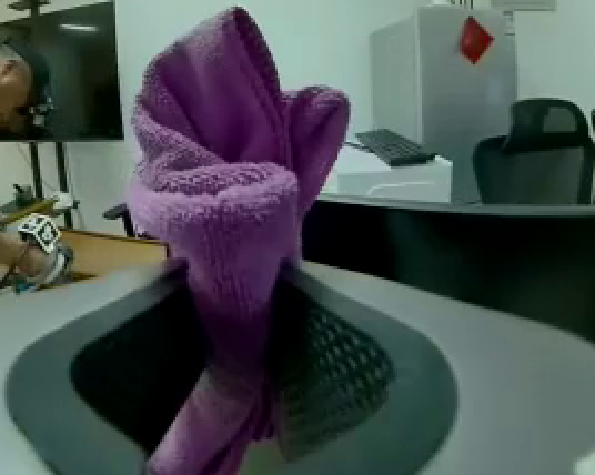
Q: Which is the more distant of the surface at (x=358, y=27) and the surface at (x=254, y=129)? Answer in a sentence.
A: The surface at (x=358, y=27) lies farther out.
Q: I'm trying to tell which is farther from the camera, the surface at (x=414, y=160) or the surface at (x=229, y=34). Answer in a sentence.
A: My answer is the surface at (x=414, y=160).
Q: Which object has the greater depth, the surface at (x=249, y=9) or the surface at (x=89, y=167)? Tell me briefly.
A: Farther: the surface at (x=89, y=167)
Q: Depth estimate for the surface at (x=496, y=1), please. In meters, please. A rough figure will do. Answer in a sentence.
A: The camera is 1.3 metres from the surface at (x=496, y=1).
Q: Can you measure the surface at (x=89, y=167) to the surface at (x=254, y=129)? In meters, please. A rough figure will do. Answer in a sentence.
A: It comes to 2.1 metres.
